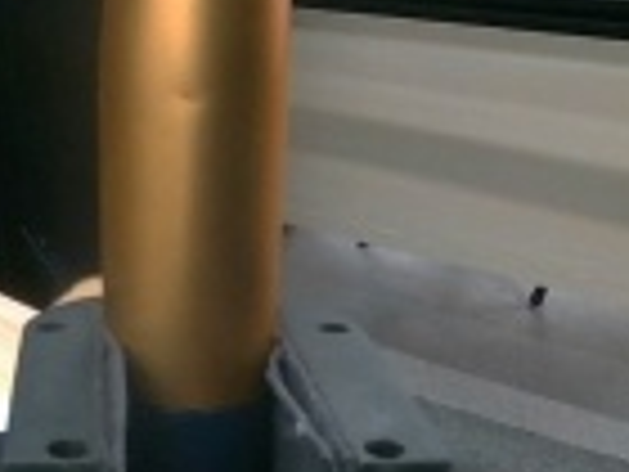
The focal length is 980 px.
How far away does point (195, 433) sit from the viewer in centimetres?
8.3

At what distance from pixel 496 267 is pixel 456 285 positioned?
0.510 m

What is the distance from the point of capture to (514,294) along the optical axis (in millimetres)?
2023

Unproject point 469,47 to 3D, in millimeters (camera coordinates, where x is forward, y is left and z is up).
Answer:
(1462, -202, 258)

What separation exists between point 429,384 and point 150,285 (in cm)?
169.0

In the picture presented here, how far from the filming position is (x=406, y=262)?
7.072ft

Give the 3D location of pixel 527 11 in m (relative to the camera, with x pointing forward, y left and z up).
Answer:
(1.010, -0.192, 0.209)

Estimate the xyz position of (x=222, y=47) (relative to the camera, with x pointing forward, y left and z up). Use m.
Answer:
(0.077, 0.007, 0.014)

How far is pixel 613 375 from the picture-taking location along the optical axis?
5.767 feet

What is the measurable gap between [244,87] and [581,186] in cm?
141.4

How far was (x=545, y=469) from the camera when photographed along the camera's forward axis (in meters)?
1.522

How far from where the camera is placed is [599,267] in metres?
1.472

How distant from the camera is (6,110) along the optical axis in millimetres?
1298

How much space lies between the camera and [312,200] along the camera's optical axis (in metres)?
1.695

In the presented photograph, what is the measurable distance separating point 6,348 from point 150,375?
1.654 feet

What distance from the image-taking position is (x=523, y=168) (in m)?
1.482

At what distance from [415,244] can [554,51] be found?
1.215ft
